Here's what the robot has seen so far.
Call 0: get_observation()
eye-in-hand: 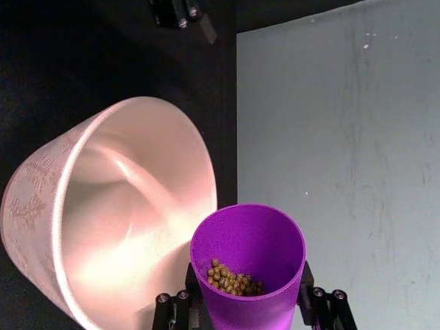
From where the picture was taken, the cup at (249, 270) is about 170 mm away.
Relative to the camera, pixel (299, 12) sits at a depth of 666 mm.
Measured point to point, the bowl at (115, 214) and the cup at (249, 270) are 111 mm apart.
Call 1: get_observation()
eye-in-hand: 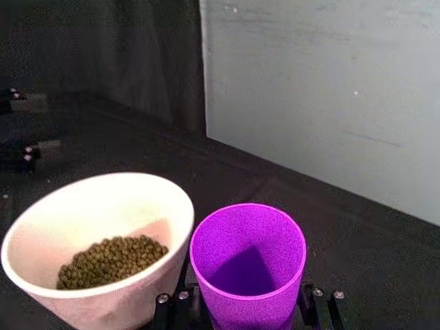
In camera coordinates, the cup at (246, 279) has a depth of 172 mm.
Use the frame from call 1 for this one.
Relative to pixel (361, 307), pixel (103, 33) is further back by 481 mm.
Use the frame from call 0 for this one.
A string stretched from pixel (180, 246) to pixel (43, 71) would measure 150 mm.
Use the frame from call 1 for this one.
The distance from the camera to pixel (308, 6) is 607 mm.
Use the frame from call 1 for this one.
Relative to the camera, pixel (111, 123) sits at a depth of 588 mm.
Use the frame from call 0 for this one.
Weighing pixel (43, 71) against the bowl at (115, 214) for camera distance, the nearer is pixel (43, 71).
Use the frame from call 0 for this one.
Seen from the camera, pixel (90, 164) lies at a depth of 209 mm.
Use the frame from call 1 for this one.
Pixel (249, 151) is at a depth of 866 mm.
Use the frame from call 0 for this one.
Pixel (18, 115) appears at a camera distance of 176 mm.
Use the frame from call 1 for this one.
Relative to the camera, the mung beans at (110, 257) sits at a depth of 270 mm.
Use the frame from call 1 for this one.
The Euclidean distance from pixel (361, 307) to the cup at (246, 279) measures 145 mm.
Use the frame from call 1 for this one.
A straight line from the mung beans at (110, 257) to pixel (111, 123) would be 376 mm long.
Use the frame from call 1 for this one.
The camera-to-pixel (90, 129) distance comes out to 564 mm.
